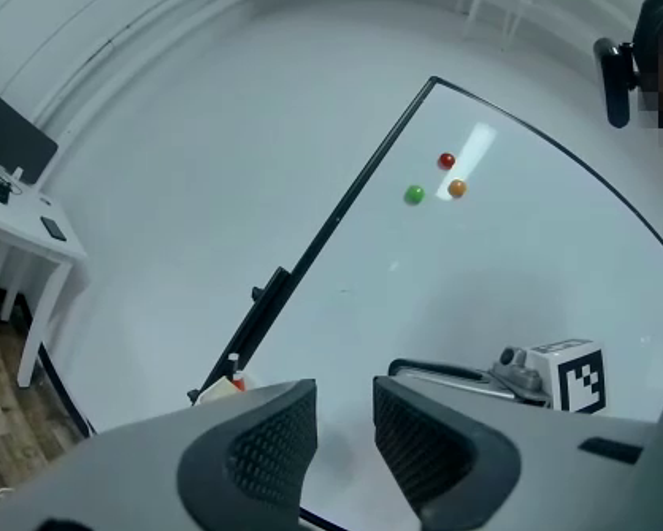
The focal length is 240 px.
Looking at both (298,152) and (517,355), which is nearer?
(517,355)

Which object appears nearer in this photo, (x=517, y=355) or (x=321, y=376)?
(x=517, y=355)

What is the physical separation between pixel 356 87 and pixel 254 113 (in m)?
0.24

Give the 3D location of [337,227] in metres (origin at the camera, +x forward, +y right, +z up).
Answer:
(0.389, 0.009, 0.063)

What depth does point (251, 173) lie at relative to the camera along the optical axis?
1.412ft

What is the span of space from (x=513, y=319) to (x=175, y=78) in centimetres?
106.8

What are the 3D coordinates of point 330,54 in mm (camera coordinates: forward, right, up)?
(519, -6, 565)

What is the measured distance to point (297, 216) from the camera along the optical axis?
39.9cm

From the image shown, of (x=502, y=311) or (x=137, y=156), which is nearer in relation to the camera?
(x=502, y=311)

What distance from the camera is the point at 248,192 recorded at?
420 millimetres

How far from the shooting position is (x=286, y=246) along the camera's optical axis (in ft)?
1.27

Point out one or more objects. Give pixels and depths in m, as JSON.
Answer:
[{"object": "whiteboard", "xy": [527, 262], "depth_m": 0.345}]

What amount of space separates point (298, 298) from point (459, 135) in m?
0.45

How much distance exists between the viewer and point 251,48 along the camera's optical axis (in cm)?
56.7

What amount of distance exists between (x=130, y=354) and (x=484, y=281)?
639mm

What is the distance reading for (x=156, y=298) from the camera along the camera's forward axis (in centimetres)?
38.4

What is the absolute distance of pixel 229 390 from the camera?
0.942 ft

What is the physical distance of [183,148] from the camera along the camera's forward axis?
469 mm
